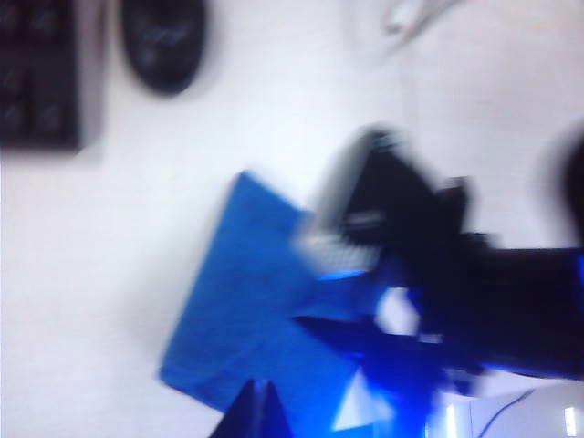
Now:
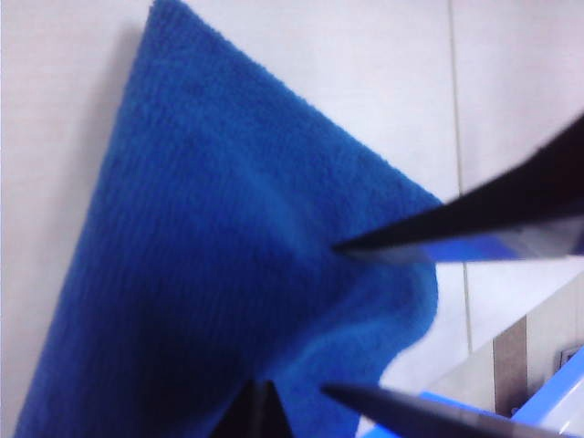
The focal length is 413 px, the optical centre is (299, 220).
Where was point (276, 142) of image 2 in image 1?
[289, 227]
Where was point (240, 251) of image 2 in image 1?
[263, 269]
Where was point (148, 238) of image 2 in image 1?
[225, 257]
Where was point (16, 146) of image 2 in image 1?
[184, 219]
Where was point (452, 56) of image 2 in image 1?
hidden
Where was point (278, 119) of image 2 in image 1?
[292, 218]
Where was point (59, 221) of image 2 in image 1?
[193, 252]
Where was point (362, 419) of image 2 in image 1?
[339, 416]
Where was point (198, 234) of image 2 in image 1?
[246, 258]
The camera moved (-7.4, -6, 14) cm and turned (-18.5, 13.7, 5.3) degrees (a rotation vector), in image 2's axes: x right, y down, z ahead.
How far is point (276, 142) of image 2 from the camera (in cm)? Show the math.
Match in image 1: (289, 227)
Lens distortion: small
Corrected for the turn = (289, 227) rotated by (18.5, -13.7, -5.3) degrees = (178, 93)
Shift in x = 178 - 276 = -98 px
Pixels from centre = 178 - 299 = -121 px
Depth = (focal length * move right - pixels from centre * move ahead) / shift = (413 * (-7.4) - (-121) * 14) / (-98) = (-3056.2 - (-1694)) / (-98) = -1362.2 / (-98) = 13.9 cm
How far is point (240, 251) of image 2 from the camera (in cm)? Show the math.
Match in image 1: (263, 269)
Lens distortion: small
Corrected for the turn = (263, 269) rotated by (18.5, -13.7, -5.3) degrees = (156, 141)
Shift in y = 141 - 251 = -110 px
Pixels from centre = 141 - 220 = -79 px
Depth = (focal length * move down - pixels from centre * move ahead) / shift = (413 * (-6) - (-79) * 14) / (-110) = (-2478 - (-1106)) / (-110) = -1372 / (-110) = 12.5 cm
